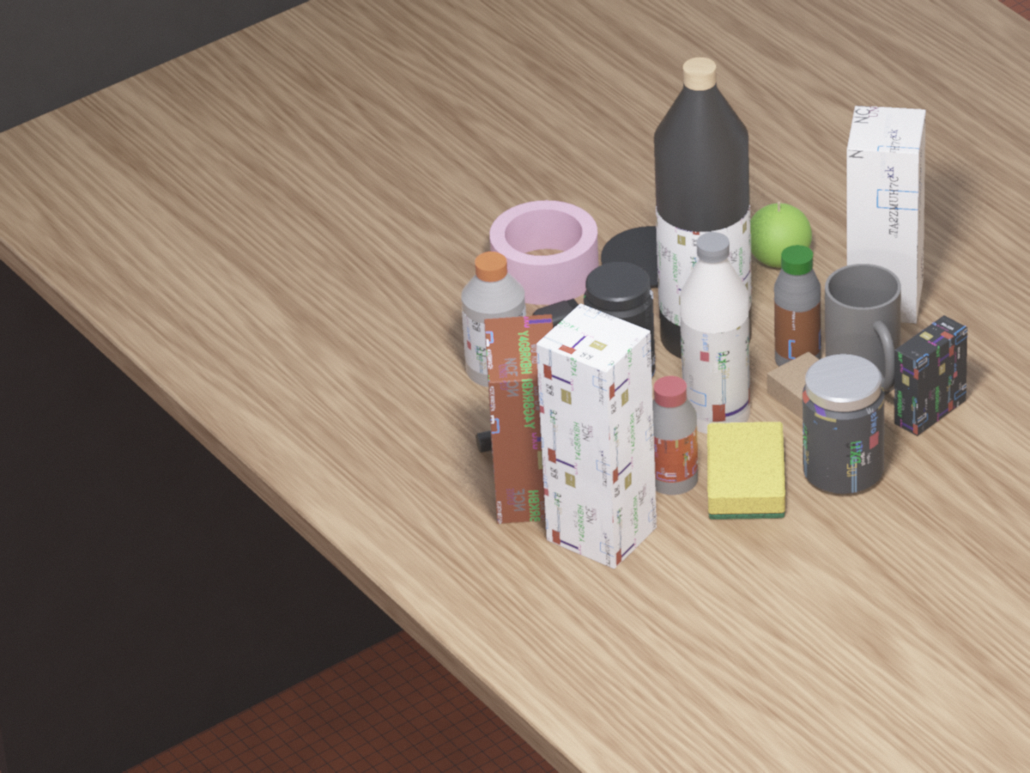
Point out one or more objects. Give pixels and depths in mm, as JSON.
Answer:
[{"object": "bottle", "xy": [699, 190], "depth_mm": 4166}]

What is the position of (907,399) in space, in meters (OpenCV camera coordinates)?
(0.363, 0.012, 4.175)

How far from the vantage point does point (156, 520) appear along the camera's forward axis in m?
5.062

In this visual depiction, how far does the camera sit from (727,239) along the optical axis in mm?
4109

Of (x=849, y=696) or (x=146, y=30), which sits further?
(x=146, y=30)

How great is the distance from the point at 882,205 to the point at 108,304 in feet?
2.509

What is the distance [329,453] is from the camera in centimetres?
421.2

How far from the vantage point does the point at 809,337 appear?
4.250m

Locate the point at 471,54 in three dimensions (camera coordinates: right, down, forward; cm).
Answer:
(-4.5, -34.6, 471.5)

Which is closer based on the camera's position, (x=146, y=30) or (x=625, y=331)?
(x=625, y=331)

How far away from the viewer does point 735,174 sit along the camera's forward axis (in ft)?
13.678

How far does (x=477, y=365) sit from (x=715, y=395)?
0.786ft

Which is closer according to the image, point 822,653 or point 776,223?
point 822,653

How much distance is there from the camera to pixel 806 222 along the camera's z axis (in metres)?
4.382

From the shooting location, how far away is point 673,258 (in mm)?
4229

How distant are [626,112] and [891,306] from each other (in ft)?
1.763

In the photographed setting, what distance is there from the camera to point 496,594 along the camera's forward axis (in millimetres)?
4045

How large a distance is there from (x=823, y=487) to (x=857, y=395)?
10.8cm
